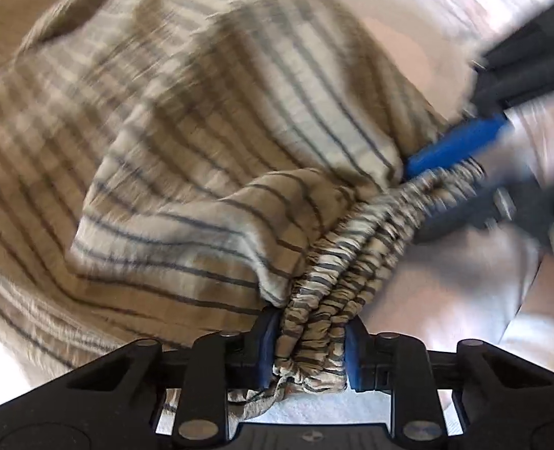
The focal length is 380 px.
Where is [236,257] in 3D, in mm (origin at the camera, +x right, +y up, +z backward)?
(-15, -12, -138)

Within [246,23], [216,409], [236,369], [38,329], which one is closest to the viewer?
[216,409]

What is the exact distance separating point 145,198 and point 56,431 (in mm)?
103

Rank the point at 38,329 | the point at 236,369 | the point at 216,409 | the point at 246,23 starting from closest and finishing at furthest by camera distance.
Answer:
the point at 216,409, the point at 236,369, the point at 38,329, the point at 246,23

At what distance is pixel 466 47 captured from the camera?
21.3cm

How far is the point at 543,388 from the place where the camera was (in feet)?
0.19

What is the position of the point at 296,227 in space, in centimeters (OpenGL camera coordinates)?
(0.7, -0.1, -14.2)

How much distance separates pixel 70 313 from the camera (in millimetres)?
127

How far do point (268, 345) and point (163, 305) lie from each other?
5.1 cm

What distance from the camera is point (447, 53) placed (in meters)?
0.21

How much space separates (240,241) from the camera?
0.446 ft

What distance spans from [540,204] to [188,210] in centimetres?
14.3

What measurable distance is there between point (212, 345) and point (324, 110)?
11.4cm

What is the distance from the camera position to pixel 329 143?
16.5 centimetres

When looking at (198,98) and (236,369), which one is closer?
(236,369)

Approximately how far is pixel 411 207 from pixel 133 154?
0.400 ft

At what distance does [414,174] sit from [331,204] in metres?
0.05

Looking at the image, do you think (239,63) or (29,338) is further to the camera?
(239,63)

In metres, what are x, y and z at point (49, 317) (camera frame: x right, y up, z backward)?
(-0.090, -0.035, -0.126)

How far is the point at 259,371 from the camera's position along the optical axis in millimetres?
96

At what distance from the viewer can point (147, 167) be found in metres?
0.14

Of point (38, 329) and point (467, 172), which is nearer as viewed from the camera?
point (38, 329)

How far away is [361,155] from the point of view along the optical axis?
0.551 ft
